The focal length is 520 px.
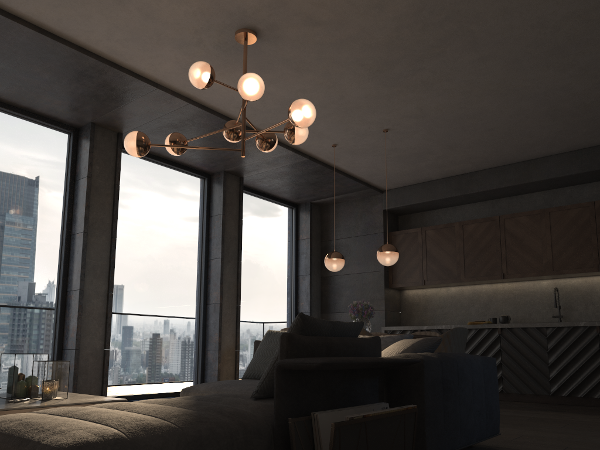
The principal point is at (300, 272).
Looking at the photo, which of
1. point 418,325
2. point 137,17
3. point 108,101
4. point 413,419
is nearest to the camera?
point 413,419

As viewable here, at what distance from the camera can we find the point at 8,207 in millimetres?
5081

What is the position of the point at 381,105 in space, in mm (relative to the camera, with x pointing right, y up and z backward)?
(825, 1683, -5225)

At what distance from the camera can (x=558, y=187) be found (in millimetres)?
6848

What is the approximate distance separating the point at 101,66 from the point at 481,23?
313 cm

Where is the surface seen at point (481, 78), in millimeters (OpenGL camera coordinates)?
(1647, 1758, -4683)

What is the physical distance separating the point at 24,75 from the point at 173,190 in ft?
7.70

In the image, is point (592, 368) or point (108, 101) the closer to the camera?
point (108, 101)

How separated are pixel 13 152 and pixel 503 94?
4.85 m

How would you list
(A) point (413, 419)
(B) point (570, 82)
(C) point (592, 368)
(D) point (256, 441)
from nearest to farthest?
1. (D) point (256, 441)
2. (A) point (413, 419)
3. (B) point (570, 82)
4. (C) point (592, 368)

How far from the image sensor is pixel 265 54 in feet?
14.2

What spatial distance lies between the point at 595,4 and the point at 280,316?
5.66m

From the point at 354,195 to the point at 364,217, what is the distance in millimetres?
389

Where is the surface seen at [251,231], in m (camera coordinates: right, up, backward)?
(-0.73, 0.62, -7.75)

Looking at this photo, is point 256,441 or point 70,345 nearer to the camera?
point 256,441

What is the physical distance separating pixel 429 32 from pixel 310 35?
3.04 feet

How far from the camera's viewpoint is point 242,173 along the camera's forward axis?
7.10 m

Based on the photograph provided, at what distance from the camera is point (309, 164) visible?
22.1 ft

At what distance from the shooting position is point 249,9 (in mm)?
3753

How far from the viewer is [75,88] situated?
482 cm

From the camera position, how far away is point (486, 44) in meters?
4.17

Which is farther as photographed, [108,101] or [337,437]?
[108,101]

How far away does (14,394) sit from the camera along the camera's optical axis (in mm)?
2997
